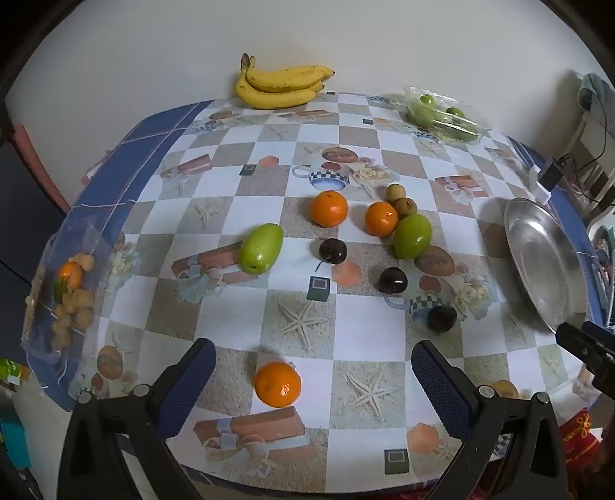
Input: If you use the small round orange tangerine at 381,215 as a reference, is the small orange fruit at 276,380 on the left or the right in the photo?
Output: left
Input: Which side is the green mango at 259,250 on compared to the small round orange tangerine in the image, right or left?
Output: left
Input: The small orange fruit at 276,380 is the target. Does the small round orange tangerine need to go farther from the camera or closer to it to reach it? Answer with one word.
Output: closer
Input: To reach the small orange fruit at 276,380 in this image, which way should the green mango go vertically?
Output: down
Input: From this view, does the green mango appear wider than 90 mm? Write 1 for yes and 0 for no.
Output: 0
